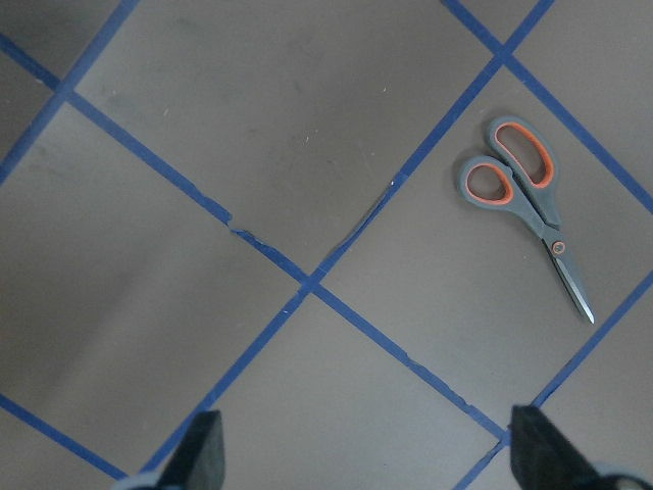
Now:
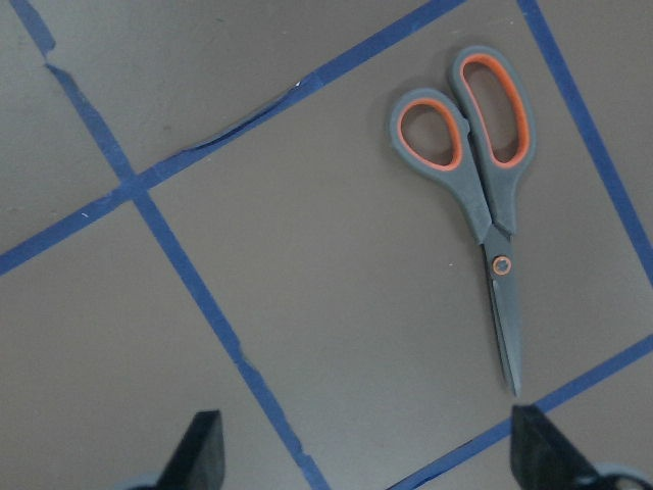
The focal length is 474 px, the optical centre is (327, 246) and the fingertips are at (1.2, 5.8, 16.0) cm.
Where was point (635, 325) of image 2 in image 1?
out of view
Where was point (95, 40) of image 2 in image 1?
[256, 204]
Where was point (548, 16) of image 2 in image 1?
[540, 78]
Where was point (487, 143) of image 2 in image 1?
[526, 176]
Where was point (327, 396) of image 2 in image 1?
[471, 365]
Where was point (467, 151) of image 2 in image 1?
[515, 186]
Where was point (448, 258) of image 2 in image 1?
[521, 254]
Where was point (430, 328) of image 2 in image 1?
[522, 300]
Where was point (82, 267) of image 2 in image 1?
[294, 344]
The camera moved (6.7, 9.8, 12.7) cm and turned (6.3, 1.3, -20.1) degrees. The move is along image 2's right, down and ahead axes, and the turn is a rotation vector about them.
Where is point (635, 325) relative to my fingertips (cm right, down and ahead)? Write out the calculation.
In image 1: out of view, so can't triangulate
Depth by eye: about 28.6 cm
Right of the camera = (x - centre x) * depth / focal length = (635 - 327) * 28.6 / 474 = 18.6 cm
Down from the camera = (y - centre y) * depth / focal length = (325 - 246) * 28.6 / 474 = 4.8 cm
From the fingertips = (right, down, depth) - fingertips = (18.6, 4.8, 28.6) - (1.2, 5.8, 16.0) = (17.4, -1.0, 12.6) cm
Between the fingers? no
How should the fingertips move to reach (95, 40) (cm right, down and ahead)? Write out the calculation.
In image 1: (256, 204)
Lens distortion: small
Corrected for the turn = (256, 204) rotated by (-6.3, -1.3, 20.1) degrees = (255, 231)
Disparity in y = 231 - 40 = 191 px
Pixels from centre = 231 - 246 = -15 px
Depth = (focal length * move down - pixels from centre * move ahead) / disparity = (474 * 9.8 - (-15) * 12.7) / 191 = (4645.2 - (-190.5)) / 191 = 4835.7 / 191 = 25.3 cm
Right of the camera: about -12.5 cm
Down from the camera: about -11.1 cm
From the fingertips = (right, down, depth) - fingertips = (-12.5, -11.1, 25.3) - (1.2, 5.8, 16.0) = (-13.7, -16.9, 9.3) cm
Between the fingers? no
